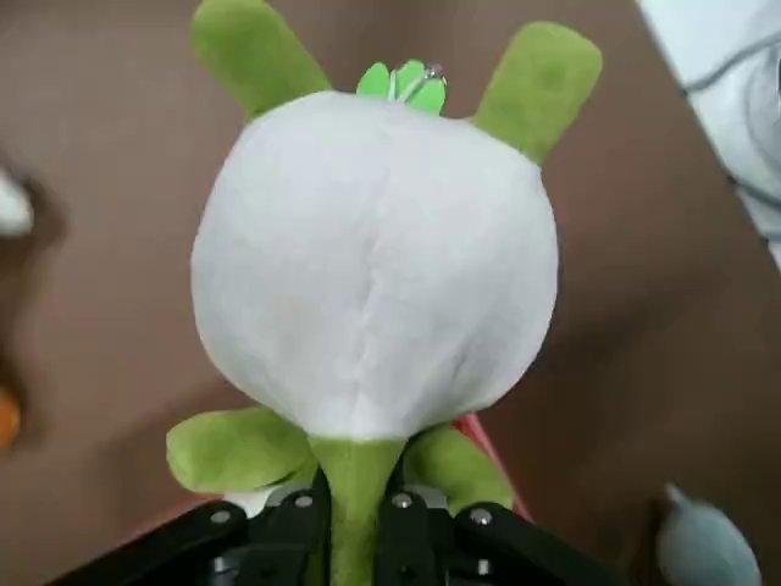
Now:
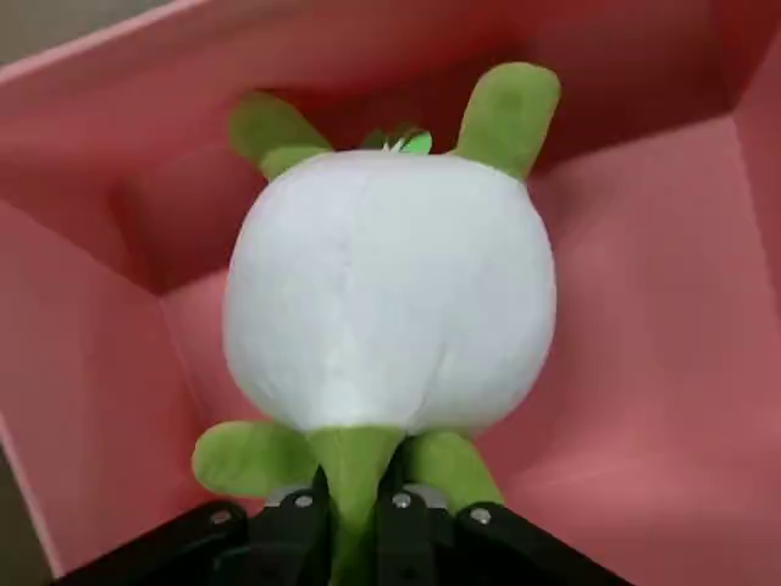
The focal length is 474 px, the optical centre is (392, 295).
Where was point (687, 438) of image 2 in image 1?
out of view
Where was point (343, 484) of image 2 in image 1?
moved
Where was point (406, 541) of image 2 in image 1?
on the gripper
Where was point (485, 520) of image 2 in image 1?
on the gripper
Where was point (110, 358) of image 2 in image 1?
out of view
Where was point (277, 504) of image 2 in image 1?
on the gripper
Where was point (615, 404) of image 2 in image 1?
out of view
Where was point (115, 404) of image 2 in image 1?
out of view
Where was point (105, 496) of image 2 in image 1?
out of view
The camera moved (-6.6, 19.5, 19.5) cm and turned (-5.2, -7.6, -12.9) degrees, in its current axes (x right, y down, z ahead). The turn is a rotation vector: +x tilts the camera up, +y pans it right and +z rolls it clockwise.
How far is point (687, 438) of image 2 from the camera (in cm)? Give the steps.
Match in image 1: out of view, so can't triangulate
Depth ≈ 24.0 cm
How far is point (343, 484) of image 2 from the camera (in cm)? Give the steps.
Match in image 1: it moved, so can't triangulate
Depth ≈ 12.1 cm
